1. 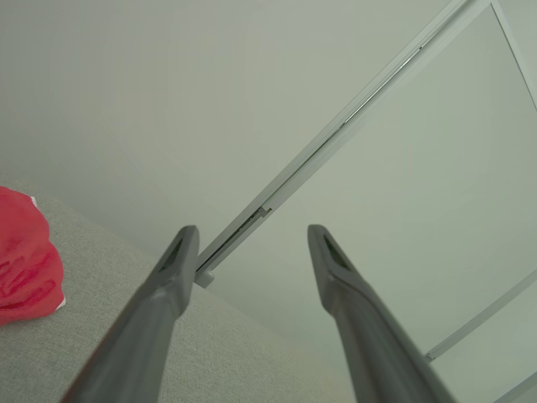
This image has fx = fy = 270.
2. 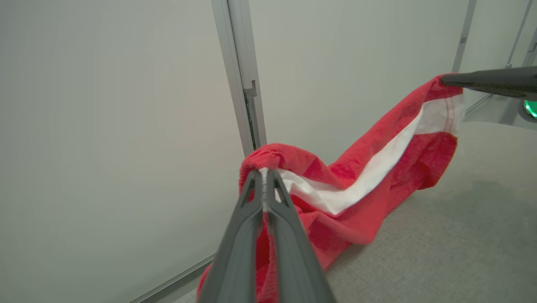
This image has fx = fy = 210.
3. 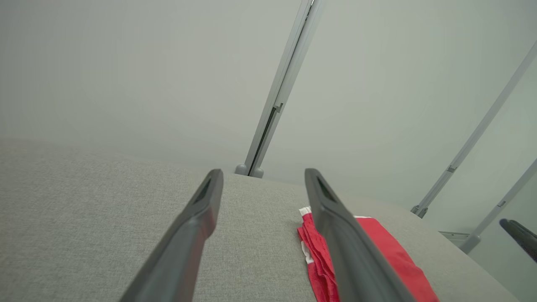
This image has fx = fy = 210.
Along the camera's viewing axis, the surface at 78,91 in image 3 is 541 mm out.
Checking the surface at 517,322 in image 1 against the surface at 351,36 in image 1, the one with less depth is the surface at 351,36 in image 1.
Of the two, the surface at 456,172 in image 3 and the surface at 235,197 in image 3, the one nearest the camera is the surface at 235,197 in image 3.
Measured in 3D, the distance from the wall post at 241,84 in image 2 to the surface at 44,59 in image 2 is 291 mm.
